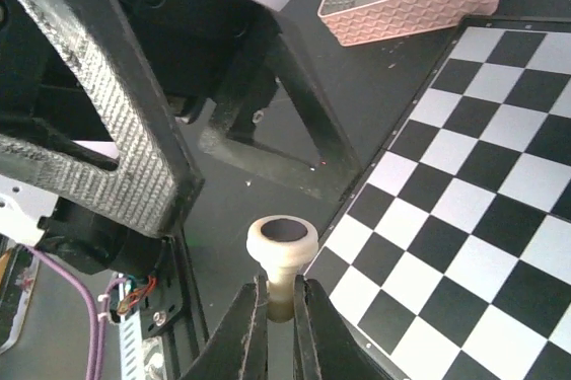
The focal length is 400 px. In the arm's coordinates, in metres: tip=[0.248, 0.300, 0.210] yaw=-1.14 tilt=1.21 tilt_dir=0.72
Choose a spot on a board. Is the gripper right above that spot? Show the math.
Board: pixel (515, 172)
Spot straight below the gripper: (280, 301)
Error right in the image ≈ 0.053 m
Error up in the image ≈ 0.121 m
Image right, in the arm's axes = (cos(yaw), sin(yaw)) = (cos(-1.14), sin(-1.14)) = (0.418, -0.909)
Image up, in the arm's axes = (-sin(yaw), cos(yaw)) = (0.909, 0.418)
Move = error right × image right + error up × image up = 0.053 × (0.418, -0.909) + 0.121 × (0.909, 0.418) = (0.132, 0.002) m
Target = tip + move = (0.248, 0.300) + (0.132, 0.002) = (0.380, 0.302) m
Length of the move = √(0.132² + 0.002²) = 0.132 m
Lined up (within 0.02 m)? 0.132 ≥ 0.02, so no
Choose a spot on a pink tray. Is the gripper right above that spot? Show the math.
Pink tray: pixel (436, 5)
Spot straight below the gripper: (280, 301)
Error right in the image ≈ 0.052 m
Error up in the image ≈ 0.298 m
Image right, in the arm's axes = (cos(yaw), sin(yaw)) = (cos(-1.14), sin(-1.14)) = (0.418, -0.909)
Image up, in the arm's axes = (-sin(yaw), cos(yaw)) = (0.909, 0.418)
Move = error right × image right + error up × image up = 0.052 × (0.418, -0.909) + 0.298 × (0.909, 0.418) = (0.293, 0.077) m
Target = tip + move = (0.248, 0.300) + (0.293, 0.077) = (0.541, 0.377) m
Length of the move = √(0.293² + 0.077²) = 0.303 m
Lined up (within 0.02 m)? 0.303 ≥ 0.02, so no
